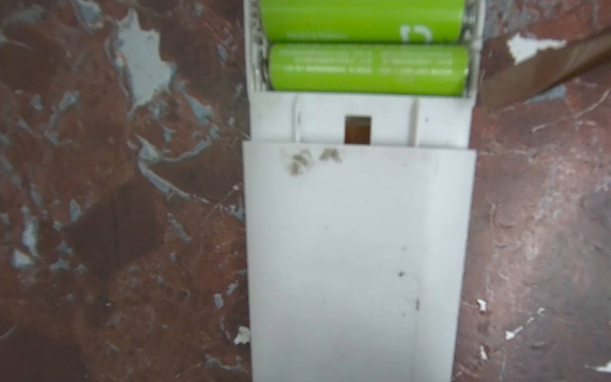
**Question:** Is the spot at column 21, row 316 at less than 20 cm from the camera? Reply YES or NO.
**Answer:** YES

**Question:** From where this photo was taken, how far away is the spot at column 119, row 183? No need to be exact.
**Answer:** 0.10 m

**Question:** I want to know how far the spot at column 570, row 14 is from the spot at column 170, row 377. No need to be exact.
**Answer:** 0.15 m

